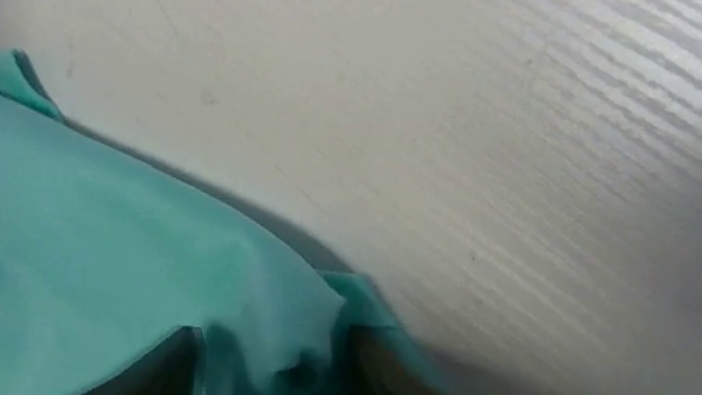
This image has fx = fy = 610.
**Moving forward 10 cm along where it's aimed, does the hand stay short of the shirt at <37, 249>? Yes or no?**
no

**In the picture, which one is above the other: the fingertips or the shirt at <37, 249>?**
the shirt at <37, 249>

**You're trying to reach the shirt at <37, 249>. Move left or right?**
left

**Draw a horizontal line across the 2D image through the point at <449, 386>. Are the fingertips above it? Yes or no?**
yes

